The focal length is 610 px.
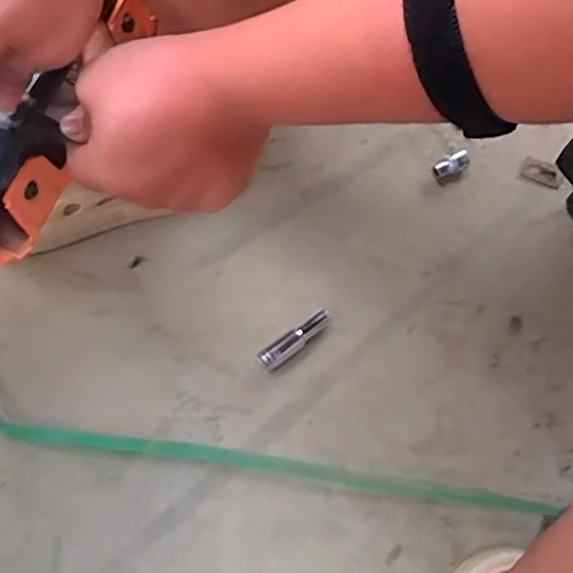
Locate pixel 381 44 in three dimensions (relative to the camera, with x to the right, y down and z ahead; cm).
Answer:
(3.5, -8.9, 22.5)

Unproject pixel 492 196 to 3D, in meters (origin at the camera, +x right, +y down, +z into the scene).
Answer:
(0.219, -0.095, 0.649)

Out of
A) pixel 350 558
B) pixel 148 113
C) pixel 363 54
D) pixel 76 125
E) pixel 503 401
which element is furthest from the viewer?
pixel 503 401

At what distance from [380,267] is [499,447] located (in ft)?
0.686

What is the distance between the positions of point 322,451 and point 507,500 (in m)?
0.166

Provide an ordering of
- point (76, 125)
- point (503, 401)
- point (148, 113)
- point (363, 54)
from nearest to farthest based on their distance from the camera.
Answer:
point (363, 54) < point (148, 113) < point (76, 125) < point (503, 401)

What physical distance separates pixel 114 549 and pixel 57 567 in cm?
4.7

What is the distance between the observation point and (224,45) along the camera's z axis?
279mm

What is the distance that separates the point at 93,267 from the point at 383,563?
1.275ft

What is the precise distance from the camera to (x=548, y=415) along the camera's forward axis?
0.562 m

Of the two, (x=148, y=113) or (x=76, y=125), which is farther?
(x=76, y=125)

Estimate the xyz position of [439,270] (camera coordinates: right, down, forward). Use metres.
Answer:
(0.157, -0.016, 0.625)

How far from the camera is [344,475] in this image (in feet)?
1.762

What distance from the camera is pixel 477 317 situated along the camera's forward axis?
596 mm

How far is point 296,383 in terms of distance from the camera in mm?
576

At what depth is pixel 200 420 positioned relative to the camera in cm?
55.6

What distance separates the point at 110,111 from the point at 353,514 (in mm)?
392

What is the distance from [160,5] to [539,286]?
435mm

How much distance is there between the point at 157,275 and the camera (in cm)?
61.3

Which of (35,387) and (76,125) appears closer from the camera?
(76,125)

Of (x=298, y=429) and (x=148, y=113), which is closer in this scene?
(x=148, y=113)

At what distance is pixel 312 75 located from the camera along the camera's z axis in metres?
0.251

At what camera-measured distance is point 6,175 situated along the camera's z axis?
37.1 cm
